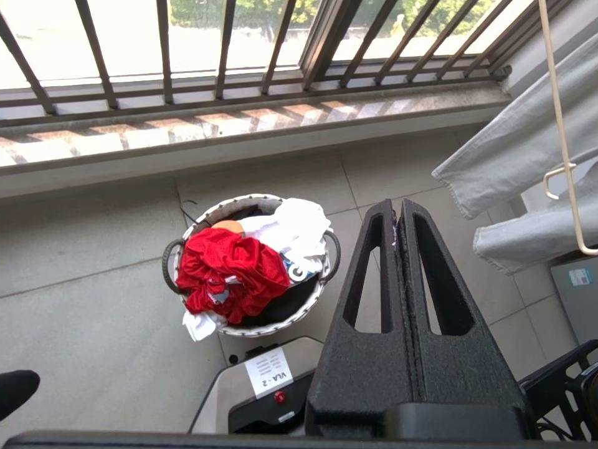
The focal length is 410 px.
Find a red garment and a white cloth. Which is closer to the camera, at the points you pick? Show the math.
Red garment: pixel (222, 254), depth: about 90.4 cm
White cloth: pixel (291, 229), depth: about 108.1 cm
Comparison: 90.4 < 108.1
Closer to the camera: red garment
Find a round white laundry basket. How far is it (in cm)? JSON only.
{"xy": [266, 201], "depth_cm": 110.9}
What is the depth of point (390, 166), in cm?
172.5
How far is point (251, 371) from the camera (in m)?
1.06
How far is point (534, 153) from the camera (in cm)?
96.5
